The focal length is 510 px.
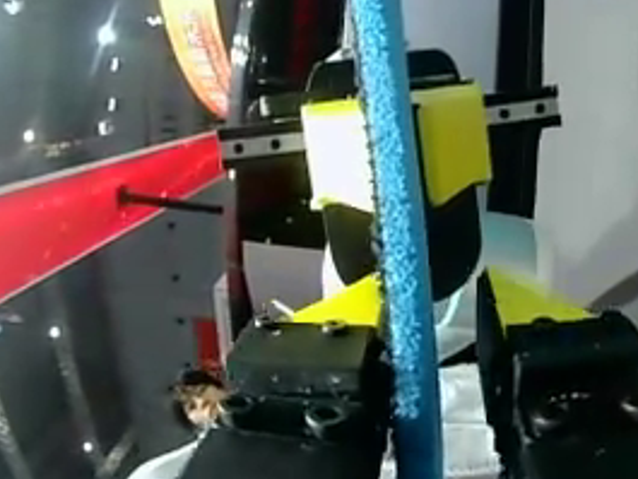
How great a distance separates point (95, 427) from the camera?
655.4 centimetres

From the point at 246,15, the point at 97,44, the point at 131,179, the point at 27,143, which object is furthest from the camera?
the point at 131,179

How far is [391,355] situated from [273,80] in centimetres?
266.5

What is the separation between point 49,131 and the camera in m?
5.41

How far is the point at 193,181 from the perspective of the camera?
22.089ft

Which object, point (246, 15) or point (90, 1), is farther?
point (90, 1)

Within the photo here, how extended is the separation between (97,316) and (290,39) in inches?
204.13

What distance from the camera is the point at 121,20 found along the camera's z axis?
5.80 meters

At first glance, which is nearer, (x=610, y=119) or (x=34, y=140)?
(x=610, y=119)

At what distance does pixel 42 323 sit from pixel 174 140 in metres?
3.00

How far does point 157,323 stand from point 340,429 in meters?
6.94

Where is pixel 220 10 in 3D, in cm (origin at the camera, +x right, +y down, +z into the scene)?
(-131.4, -270.0, 578.1)

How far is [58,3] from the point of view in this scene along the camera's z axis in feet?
16.22

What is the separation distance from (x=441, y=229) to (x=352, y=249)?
1.55 inches

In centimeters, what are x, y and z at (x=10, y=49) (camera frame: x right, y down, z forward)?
(-347.7, -168.8, 459.0)

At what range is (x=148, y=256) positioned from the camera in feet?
20.91

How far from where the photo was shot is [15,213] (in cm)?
503.3

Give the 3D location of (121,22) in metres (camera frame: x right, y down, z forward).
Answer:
(-2.656, -2.524, 5.813)

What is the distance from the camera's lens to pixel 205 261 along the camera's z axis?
635.8 cm

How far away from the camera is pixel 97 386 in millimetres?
6515

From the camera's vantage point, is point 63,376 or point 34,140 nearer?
point 34,140

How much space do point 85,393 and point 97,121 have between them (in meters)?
3.65

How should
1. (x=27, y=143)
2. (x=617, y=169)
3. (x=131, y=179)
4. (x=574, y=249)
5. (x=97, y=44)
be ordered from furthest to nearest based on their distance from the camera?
(x=131, y=179)
(x=97, y=44)
(x=27, y=143)
(x=574, y=249)
(x=617, y=169)
